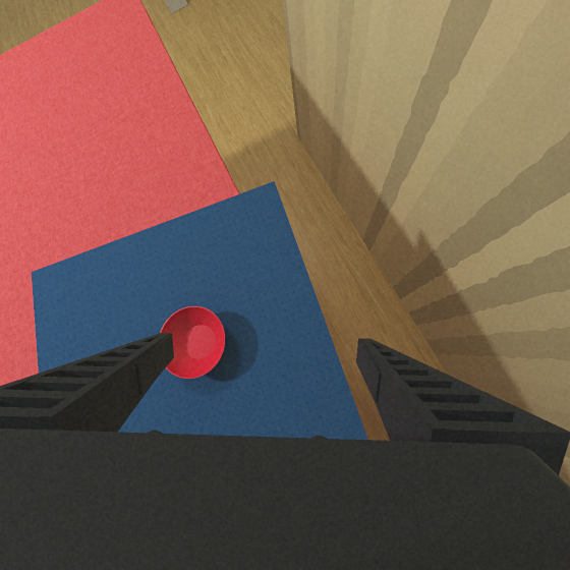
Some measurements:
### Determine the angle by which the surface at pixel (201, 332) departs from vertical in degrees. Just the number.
90

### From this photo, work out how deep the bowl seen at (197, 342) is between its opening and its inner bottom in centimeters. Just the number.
2.7

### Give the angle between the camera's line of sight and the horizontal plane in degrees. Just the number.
75

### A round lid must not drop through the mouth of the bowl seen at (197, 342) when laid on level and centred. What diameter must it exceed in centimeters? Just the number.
9.4

